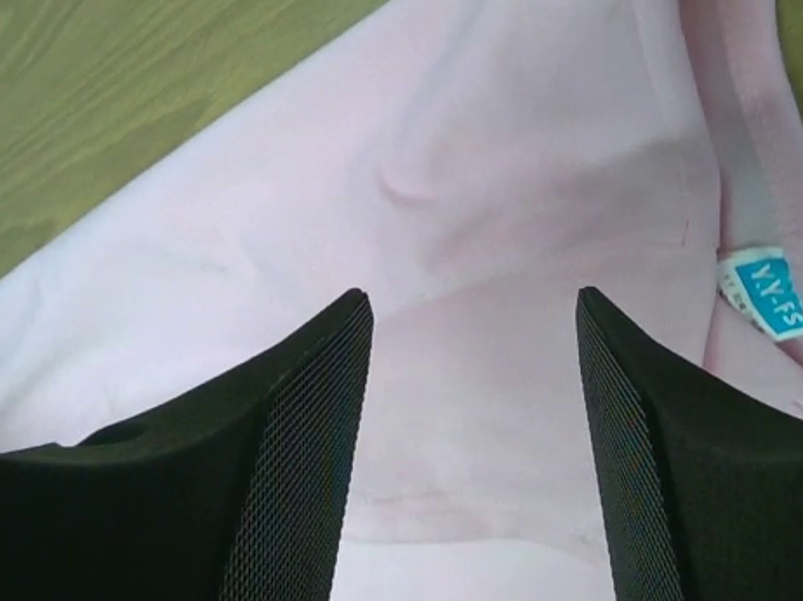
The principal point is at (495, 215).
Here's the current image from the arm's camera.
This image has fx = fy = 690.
Tell me the x, y, z offset in cm from the gripper's fingertips to the small blue label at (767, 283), along camera axes x forward, y left, z up.
(2.2, -7.3, 0.2)

